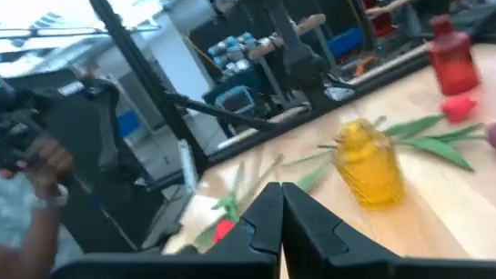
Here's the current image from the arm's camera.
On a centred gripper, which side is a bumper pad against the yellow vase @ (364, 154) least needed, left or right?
Left
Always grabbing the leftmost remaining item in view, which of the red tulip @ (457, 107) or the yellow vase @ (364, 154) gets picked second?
The red tulip
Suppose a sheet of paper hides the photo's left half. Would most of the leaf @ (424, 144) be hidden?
No
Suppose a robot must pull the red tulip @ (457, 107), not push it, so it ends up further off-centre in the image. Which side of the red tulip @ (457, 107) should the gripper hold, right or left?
Right
